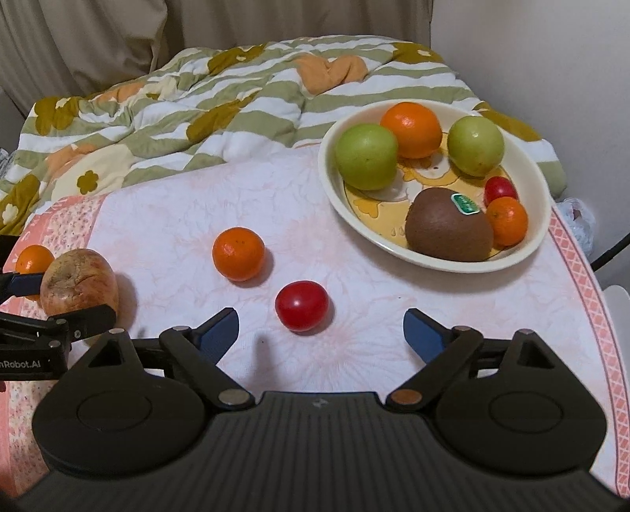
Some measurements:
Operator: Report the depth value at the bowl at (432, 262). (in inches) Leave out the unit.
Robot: 6
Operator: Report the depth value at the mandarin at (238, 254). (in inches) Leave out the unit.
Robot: 7
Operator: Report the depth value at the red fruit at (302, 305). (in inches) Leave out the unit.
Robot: 7
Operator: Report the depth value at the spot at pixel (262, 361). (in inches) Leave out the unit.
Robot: 7
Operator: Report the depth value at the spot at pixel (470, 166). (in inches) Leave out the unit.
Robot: 9
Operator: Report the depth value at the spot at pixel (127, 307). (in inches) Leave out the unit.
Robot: 8
